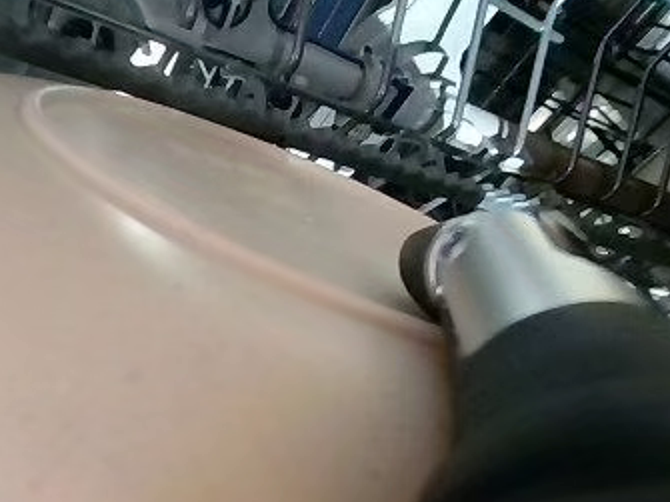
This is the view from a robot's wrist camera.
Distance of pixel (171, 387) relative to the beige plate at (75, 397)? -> 0.012 m.
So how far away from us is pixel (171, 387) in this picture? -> 0.075 m.
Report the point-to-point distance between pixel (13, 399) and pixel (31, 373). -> 0.004 m.
